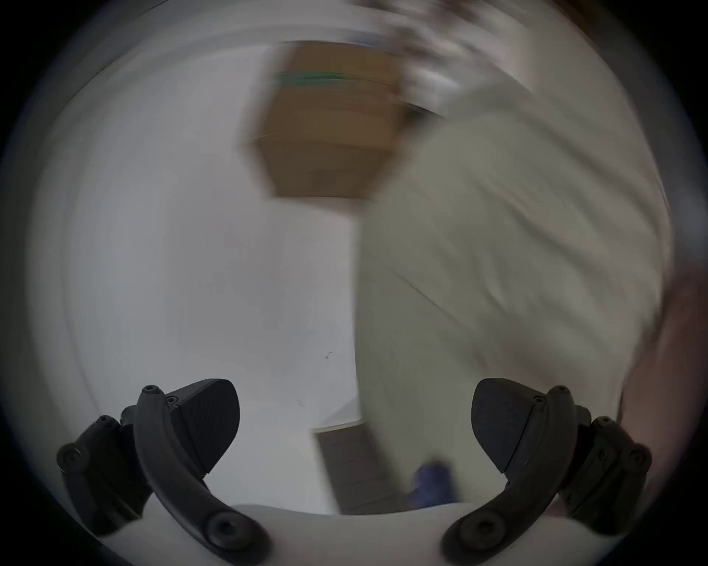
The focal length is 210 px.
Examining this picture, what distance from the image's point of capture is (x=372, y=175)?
0.698m

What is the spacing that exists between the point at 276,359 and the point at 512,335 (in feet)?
3.840

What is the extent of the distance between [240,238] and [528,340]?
1.243 metres

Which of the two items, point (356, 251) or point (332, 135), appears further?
point (356, 251)

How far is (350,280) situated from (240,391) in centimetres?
97.8

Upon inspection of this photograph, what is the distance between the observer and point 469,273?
0.315 metres

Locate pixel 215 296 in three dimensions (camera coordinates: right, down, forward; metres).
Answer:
(-0.777, 0.074, 1.015)

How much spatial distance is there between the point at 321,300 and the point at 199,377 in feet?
3.076

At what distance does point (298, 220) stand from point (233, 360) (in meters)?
0.904

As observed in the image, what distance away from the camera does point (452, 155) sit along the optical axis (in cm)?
31.2

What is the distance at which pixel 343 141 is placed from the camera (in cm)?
55.4

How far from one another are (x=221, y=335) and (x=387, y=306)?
95.2cm

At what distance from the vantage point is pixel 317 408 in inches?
46.94

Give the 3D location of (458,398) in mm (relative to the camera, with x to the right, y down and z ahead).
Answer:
(226, 248, 370)

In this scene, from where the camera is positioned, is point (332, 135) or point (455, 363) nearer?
point (455, 363)

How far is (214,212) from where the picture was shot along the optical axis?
97.6 cm

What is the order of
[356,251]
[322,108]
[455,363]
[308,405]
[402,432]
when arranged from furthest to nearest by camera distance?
1. [308,405]
2. [356,251]
3. [402,432]
4. [322,108]
5. [455,363]

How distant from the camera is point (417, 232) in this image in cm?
46.7

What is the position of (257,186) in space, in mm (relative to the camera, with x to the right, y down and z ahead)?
(-550, -550, 1030)

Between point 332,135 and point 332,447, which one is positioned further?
point 332,447

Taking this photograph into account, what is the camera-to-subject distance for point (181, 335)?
0.951 m

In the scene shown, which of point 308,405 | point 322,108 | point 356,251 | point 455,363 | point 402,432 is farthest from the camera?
point 308,405

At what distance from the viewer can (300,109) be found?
50.3cm
